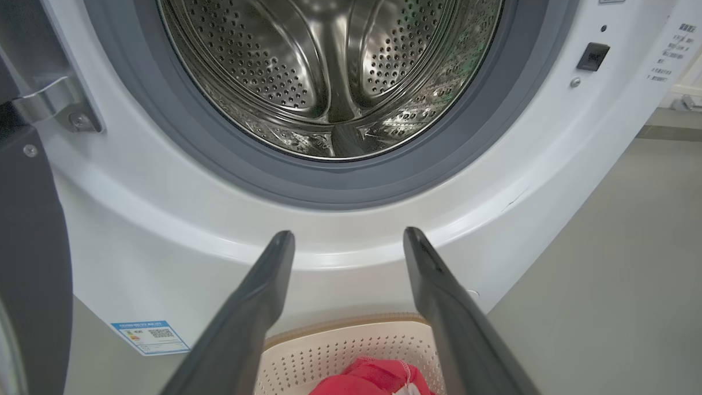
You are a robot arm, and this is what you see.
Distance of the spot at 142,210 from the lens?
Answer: 23.0 centimeters
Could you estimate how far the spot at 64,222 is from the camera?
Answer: 18.1 centimeters
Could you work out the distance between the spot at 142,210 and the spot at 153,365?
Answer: 31.9 centimeters
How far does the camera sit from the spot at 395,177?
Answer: 27.7 centimeters
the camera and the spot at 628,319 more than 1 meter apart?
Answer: nope
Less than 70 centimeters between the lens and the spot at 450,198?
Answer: yep
